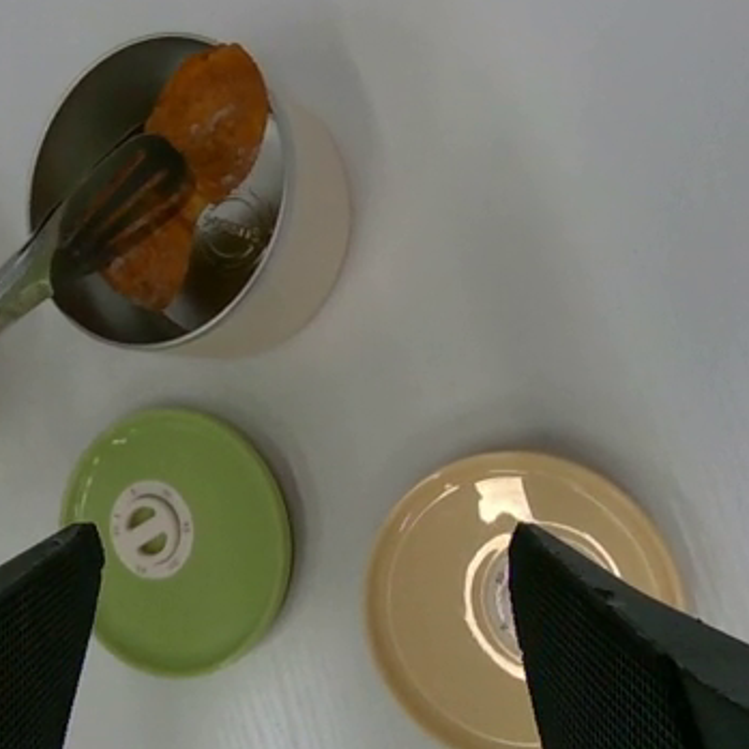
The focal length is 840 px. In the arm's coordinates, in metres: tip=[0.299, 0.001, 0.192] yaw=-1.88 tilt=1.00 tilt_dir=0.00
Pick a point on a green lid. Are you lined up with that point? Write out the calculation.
Green lid: pixel (183, 501)
Where the gripper would land if it went straight down: (506, 500)
Gap right in the picture ≈ -0.138 m
Gap up in the picture ≈ -0.003 m
Picture right, in the arm's axes = (cos(yaw), sin(yaw)) = (cos(-1.88), sin(-1.88)) = (-0.304, -0.953)
Picture up, in the arm's axes = (-sin(yaw), cos(yaw)) = (0.953, -0.304)
Move = gap right * picture right + gap up * picture up = -0.138 * (-0.304, -0.953) + (-0.003) * (0.953, -0.304) = (0.039, 0.132) m
Target = tip + move = (0.299, 0.001) + (0.039, 0.132) = (0.338, 0.133) m
Distance to move = sqrt(0.039^2 + 0.132^2) = 0.138 m
Lined up (within 0.02 m)? 0.138 >= 0.02, so no
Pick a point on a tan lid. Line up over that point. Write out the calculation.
Tan lid: pixel (441, 627)
Where the gripper would land if it went straight down: (506, 500)
Gap right in the picture ≈ -0.026 m
Gap up in the picture ≈ -0.047 m
Picture right, in the arm's axes = (cos(yaw), sin(yaw)) = (cos(-1.88), sin(-1.88)) = (-0.304, -0.953)
Picture up, in the arm's axes = (-sin(yaw), cos(yaw)) = (0.953, -0.304)
Move = gap right * picture right + gap up * picture up = -0.026 * (-0.304, -0.953) + (-0.047) * (0.953, -0.304) = (-0.037, 0.039) m
Target = tip + move = (0.299, 0.001) + (-0.037, 0.039) = (0.262, 0.040) m
Distance to move = sqrt((-0.037)^2 + 0.039^2) = 0.054 m
Already lined up (within 0.02 m)? 0.054 >= 0.02, so no
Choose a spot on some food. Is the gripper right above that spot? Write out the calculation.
Food: pixel (213, 104)
Where the gripper would land if it went straight down: (506, 500)
Gap right in the picture ≈ -0.083 m
Gap up in the picture ≈ 0.134 m
Picture right, in the arm's axes = (cos(yaw), sin(yaw)) = (cos(-1.88), sin(-1.88)) = (-0.304, -0.953)
Picture up, in the arm's axes = (-sin(yaw), cos(yaw)) = (0.953, -0.304)
Move = gap right * picture right + gap up * picture up = -0.083 * (-0.304, -0.953) + 0.134 * (0.953, -0.304) = (0.153, 0.038) m
Target = tip + move = (0.299, 0.001) + (0.153, 0.038) = (0.452, 0.039) m
Distance to move = sqrt(0.153^2 + 0.038^2) = 0.158 m
Lined up (within 0.02 m)? 0.158 >= 0.02, so no
